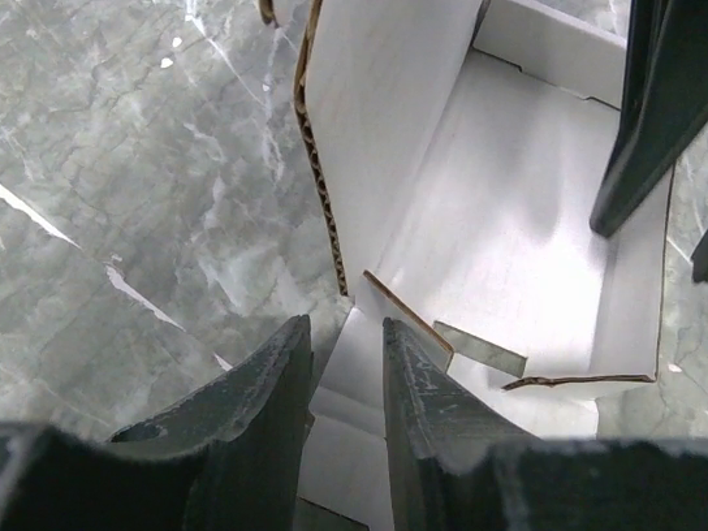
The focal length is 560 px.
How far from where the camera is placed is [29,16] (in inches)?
7.79

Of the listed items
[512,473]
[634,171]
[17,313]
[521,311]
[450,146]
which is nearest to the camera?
[512,473]

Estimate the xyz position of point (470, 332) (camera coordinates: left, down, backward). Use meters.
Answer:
(-0.035, 0.020, -0.169)

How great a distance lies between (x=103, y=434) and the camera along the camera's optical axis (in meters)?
0.14

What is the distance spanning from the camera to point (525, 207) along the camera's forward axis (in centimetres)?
19.2

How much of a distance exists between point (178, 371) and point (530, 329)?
0.10 m

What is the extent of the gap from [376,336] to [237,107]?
0.09 m

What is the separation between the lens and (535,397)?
0.16 meters

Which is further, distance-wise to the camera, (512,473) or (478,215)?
(478,215)

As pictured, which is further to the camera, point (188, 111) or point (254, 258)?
point (188, 111)

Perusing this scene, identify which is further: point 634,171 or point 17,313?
point 17,313

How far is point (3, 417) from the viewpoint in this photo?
141 mm

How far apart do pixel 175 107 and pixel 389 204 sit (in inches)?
3.28

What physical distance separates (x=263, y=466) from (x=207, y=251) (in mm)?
95

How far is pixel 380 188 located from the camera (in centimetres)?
14.7

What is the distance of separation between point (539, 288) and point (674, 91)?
0.267ft

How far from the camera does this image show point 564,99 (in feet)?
0.71

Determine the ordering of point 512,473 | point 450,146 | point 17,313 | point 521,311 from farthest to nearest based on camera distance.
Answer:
point 450,146 > point 521,311 > point 17,313 > point 512,473

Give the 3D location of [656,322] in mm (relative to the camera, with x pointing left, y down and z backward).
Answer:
(-87, 16, -158)

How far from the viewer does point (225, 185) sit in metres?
0.18

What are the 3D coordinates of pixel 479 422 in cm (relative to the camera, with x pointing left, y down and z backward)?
(-1.8, 2.2, -8.0)

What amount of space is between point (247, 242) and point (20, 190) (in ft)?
0.23

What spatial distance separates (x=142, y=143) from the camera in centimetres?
18.2
